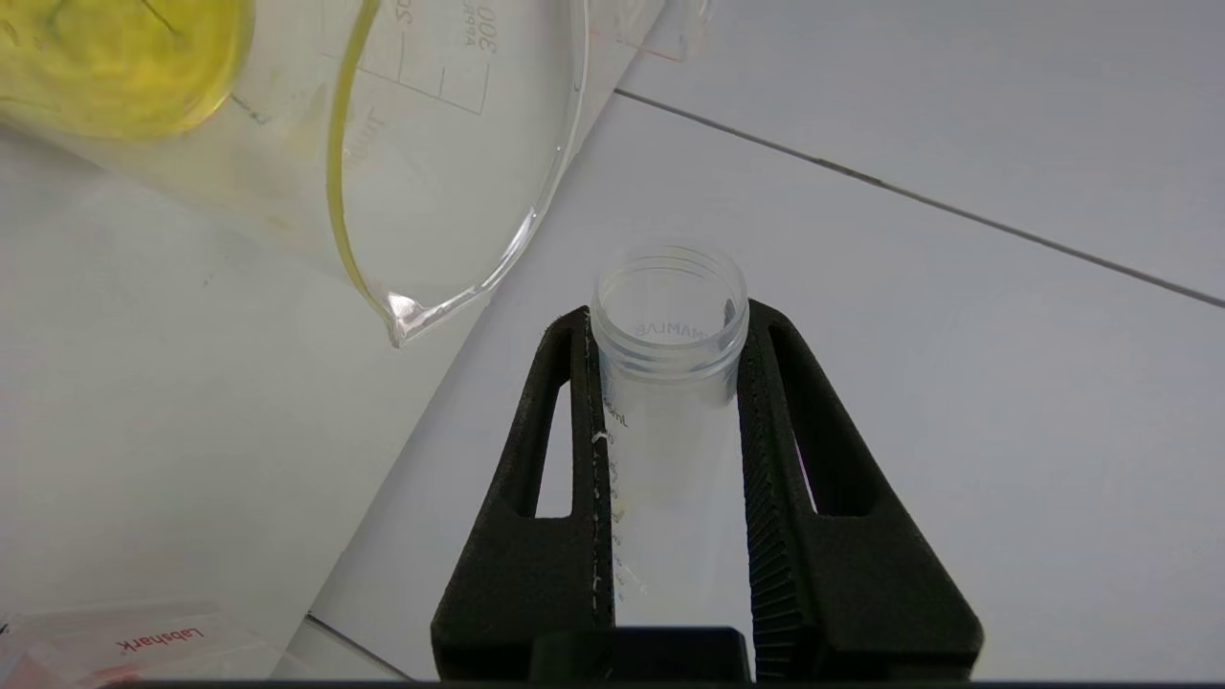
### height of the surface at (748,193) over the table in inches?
4.7 inches.

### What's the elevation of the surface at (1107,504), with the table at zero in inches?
14.7 inches.

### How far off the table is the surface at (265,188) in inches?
0.0 inches.

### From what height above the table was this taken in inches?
6.6 inches.

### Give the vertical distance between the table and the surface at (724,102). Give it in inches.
3.0 inches.

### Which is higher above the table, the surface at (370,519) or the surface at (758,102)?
The surface at (758,102).

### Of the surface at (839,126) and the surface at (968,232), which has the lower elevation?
The surface at (839,126).

